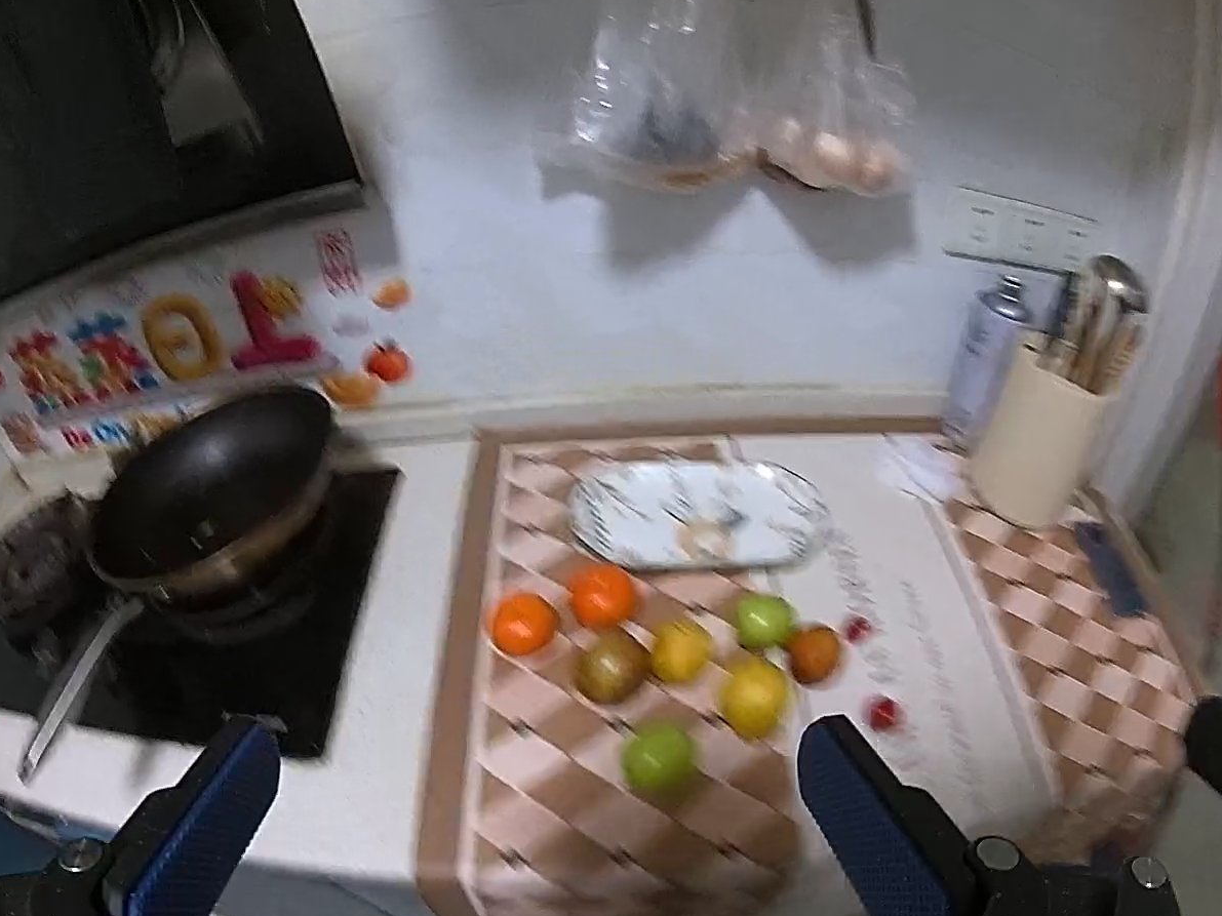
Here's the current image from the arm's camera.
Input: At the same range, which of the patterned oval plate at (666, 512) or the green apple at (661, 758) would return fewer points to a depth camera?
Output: the green apple
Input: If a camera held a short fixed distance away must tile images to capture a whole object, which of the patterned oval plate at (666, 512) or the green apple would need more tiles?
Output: the patterned oval plate
